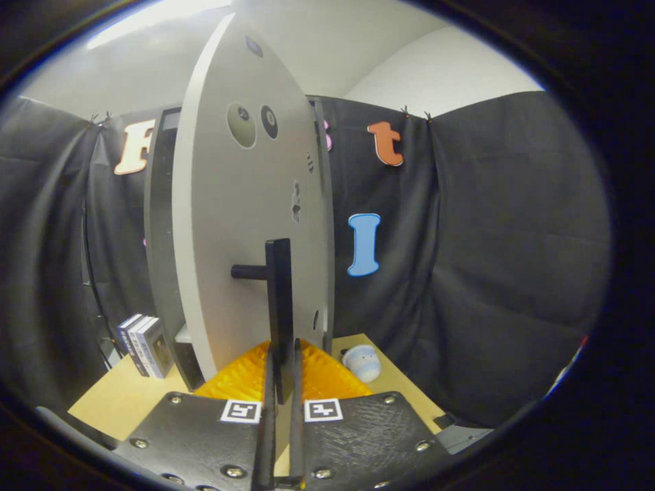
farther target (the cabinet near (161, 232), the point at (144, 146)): the point at (144, 146)
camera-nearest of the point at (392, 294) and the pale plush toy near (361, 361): the pale plush toy near (361, 361)
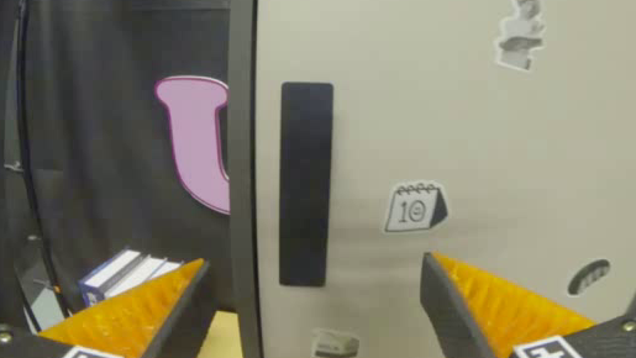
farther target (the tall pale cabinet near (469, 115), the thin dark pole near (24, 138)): the thin dark pole
